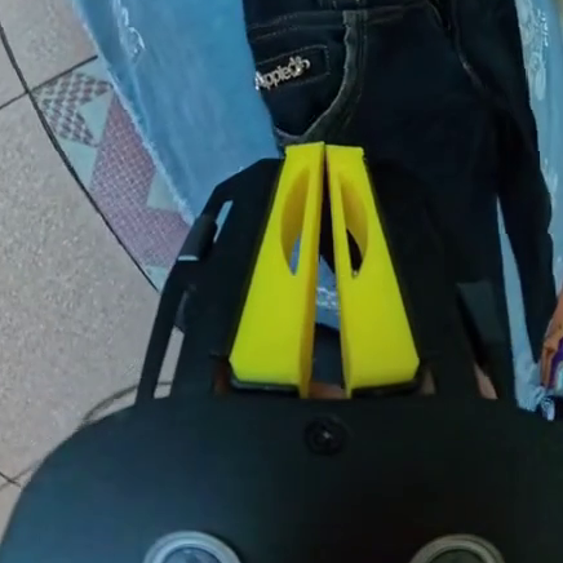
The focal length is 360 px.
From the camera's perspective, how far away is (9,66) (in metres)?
0.47

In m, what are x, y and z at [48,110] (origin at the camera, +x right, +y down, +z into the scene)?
(-0.443, -0.274, 0.545)

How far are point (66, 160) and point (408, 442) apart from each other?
2.397 feet

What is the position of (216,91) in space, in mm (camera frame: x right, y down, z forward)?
(-51, -134, 236)

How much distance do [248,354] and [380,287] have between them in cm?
3.1

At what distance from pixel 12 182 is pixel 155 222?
29.8 cm

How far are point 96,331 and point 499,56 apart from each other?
2.962 feet

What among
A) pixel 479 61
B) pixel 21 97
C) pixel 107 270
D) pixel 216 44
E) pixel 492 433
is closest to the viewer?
pixel 492 433

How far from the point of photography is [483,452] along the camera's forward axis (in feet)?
0.17

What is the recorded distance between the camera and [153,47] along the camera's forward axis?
0.767 ft

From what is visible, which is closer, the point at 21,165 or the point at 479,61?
the point at 479,61

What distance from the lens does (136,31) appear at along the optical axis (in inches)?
9.12

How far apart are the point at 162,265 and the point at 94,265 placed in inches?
5.60

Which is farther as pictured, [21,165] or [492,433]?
[21,165]

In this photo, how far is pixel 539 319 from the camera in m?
0.80

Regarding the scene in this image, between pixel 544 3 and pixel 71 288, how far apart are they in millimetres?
1235

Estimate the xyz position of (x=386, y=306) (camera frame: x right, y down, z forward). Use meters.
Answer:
(0.022, 0.006, 0.076)

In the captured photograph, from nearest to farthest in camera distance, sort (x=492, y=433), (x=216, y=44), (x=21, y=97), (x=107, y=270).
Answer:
(x=492, y=433) < (x=216, y=44) < (x=21, y=97) < (x=107, y=270)

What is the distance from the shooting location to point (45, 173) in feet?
1.93

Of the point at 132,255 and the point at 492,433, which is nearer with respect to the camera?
the point at 492,433

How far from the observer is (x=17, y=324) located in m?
0.65

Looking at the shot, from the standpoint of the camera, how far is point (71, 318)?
706mm

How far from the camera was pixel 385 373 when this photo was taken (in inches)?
2.72
